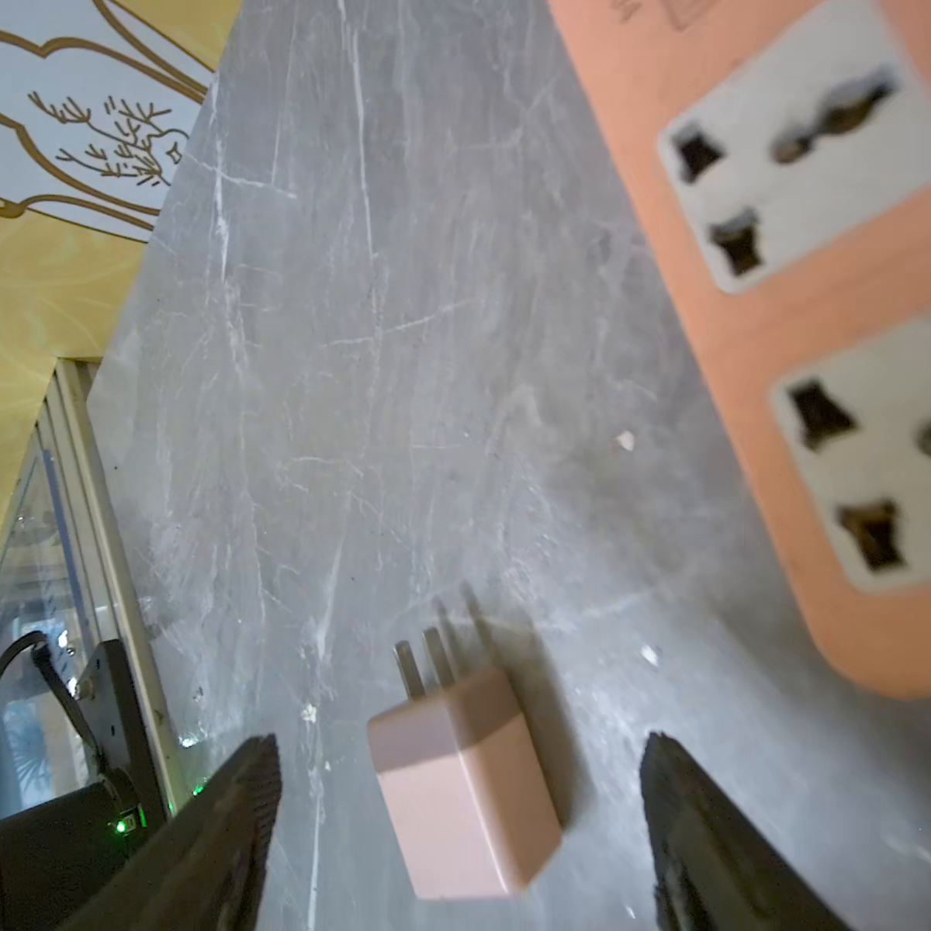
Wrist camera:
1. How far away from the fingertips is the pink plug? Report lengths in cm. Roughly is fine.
Roughly 4 centimetres.
